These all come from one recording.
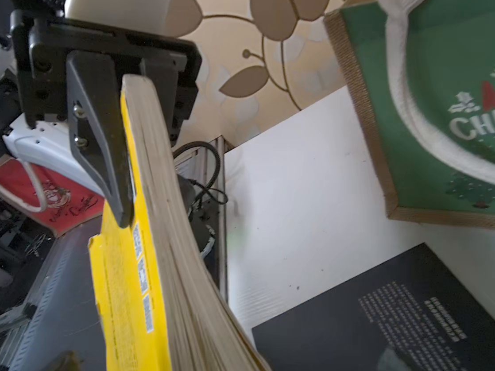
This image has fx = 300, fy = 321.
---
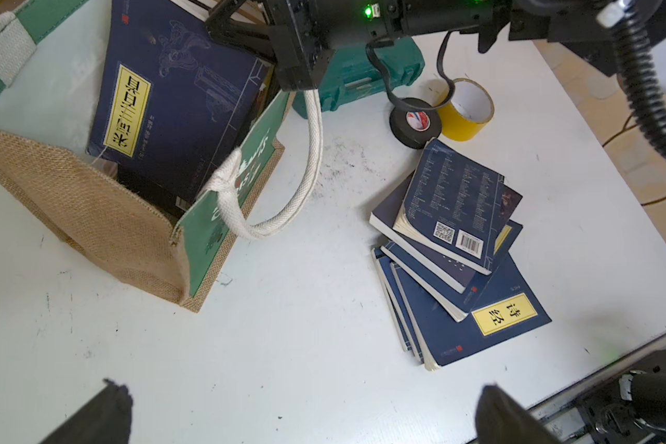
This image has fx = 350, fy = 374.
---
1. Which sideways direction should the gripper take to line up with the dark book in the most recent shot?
Left.
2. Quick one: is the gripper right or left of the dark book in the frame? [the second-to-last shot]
Left.
